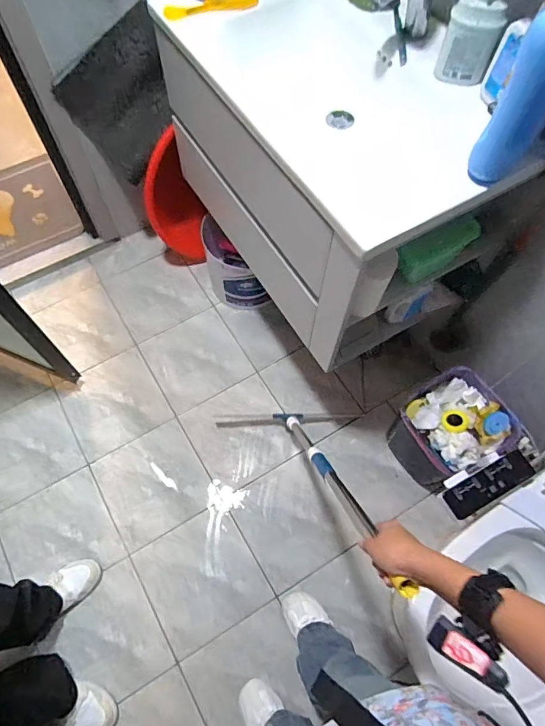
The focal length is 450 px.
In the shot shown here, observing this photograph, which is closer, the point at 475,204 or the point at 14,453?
the point at 475,204

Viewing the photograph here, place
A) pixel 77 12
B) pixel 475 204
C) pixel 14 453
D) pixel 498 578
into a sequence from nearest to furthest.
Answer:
1. pixel 498 578
2. pixel 475 204
3. pixel 77 12
4. pixel 14 453

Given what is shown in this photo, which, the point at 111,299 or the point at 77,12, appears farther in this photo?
the point at 111,299

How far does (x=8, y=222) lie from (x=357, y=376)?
1361 mm

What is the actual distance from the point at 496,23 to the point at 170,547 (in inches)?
52.09

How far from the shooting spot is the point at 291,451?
4.443 feet

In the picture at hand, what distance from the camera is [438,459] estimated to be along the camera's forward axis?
3.711 ft

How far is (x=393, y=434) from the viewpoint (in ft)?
4.362

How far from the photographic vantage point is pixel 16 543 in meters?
1.199

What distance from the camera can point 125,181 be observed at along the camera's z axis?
4.677 ft

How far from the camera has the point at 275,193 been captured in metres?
0.854

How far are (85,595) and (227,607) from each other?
0.371m

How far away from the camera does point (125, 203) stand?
1.499m

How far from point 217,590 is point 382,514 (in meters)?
0.501

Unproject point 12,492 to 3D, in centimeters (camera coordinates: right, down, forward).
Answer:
(-74.5, 37.3, 125.4)

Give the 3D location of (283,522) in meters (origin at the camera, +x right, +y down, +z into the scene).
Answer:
(0.031, 0.451, 1.267)

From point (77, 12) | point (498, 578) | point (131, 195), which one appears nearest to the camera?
point (498, 578)

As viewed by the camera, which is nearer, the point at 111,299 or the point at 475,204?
the point at 475,204

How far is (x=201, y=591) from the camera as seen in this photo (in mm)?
1188

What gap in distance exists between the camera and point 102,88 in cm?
119.4

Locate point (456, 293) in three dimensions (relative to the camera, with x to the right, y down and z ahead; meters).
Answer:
(0.484, -0.182, 1.224)

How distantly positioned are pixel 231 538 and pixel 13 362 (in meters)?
0.854

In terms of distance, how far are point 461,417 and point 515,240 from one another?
0.435m
